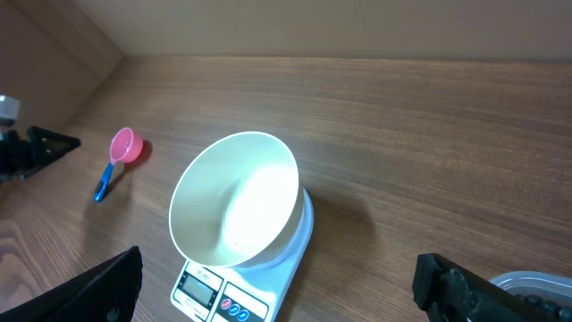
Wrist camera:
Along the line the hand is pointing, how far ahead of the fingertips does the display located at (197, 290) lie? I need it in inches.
Roughly 7.9 in.
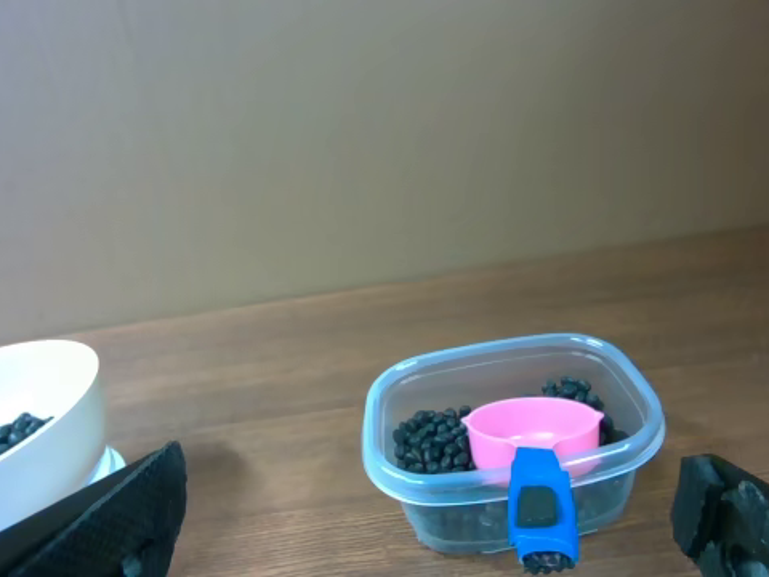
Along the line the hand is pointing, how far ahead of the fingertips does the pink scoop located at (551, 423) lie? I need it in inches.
Roughly 6.9 in.
